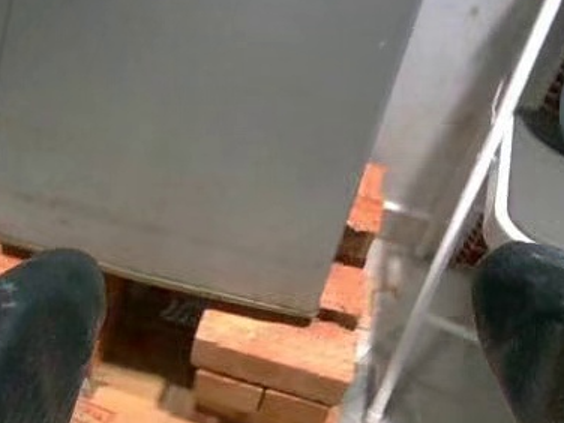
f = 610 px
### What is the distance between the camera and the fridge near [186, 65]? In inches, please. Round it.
22 in

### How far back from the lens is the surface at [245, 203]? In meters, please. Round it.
0.67 m

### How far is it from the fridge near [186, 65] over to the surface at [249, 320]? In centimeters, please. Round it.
34 cm

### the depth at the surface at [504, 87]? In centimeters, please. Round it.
91 cm

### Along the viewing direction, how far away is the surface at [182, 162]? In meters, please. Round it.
0.64 m

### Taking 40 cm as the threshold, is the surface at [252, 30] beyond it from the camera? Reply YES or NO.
YES

